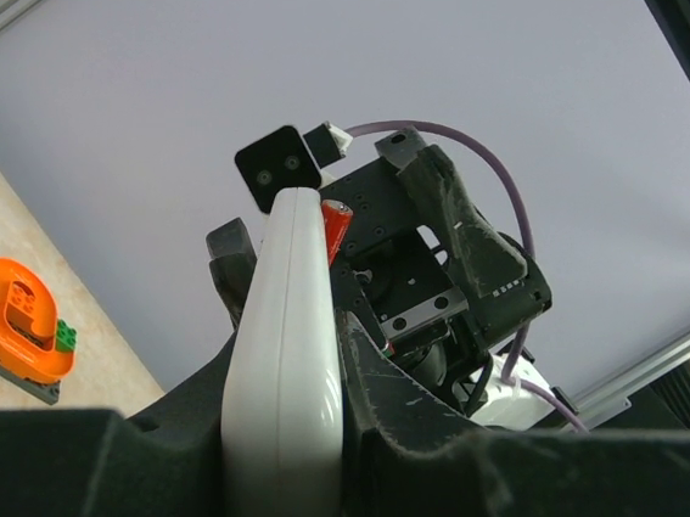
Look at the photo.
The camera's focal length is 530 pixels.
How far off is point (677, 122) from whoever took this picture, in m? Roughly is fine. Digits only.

0.86

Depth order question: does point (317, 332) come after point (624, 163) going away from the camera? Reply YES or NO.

NO

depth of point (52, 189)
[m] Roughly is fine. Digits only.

0.78

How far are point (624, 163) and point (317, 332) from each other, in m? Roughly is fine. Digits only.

0.90

